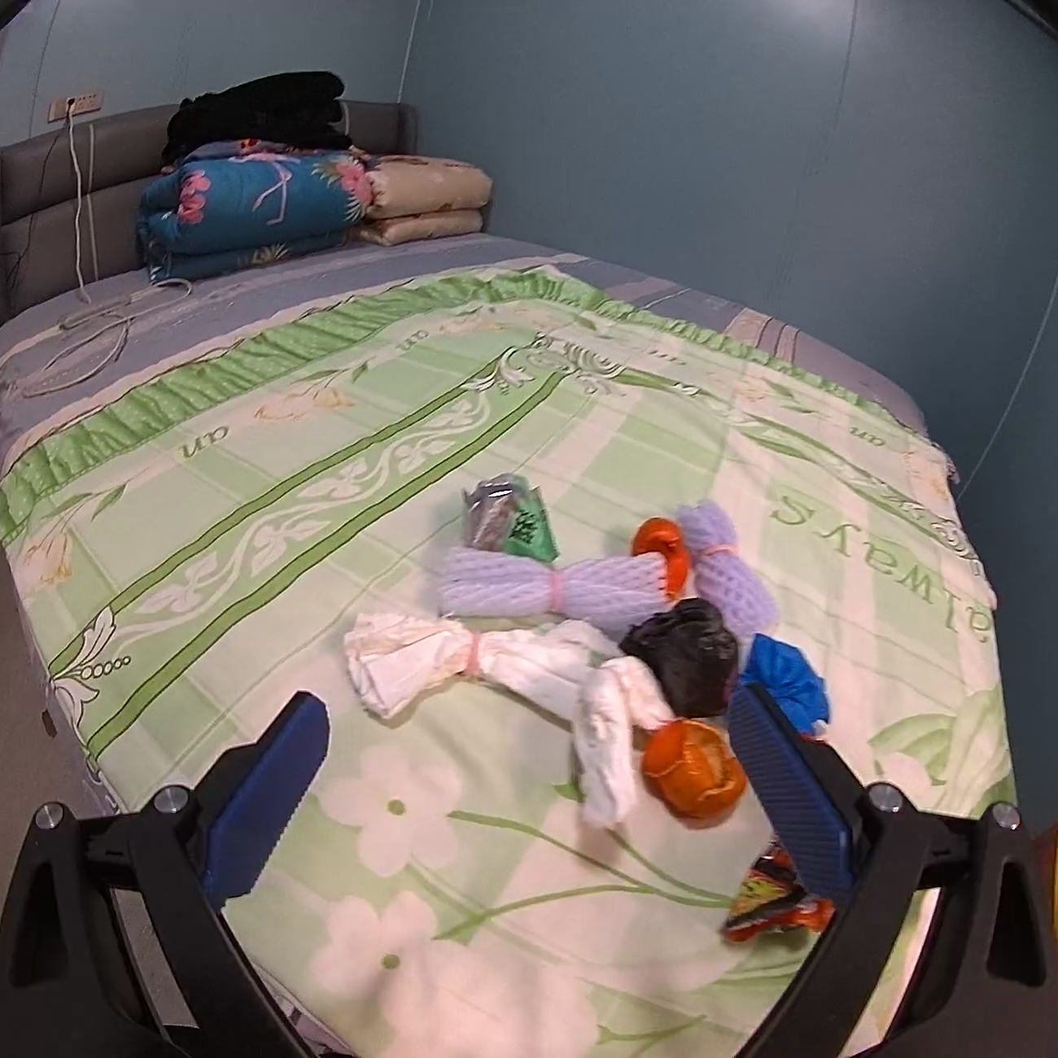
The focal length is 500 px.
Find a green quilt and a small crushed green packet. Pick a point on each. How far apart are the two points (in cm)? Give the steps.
Green quilt: pixel (199, 538), depth: about 33.5 cm
Small crushed green packet: pixel (507, 516), depth: about 36.2 cm
Offset across the image: about 24.5 cm
Depth offset = 36.2 - 33.5 = 2.7 cm
Distance = sqrt(offset across the image^2 + depth offset^2) = sqrt(24.5^2 + 2.7^2) = 24.6 cm
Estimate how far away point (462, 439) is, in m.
0.501
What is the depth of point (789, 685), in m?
0.283
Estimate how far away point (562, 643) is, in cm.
29.5
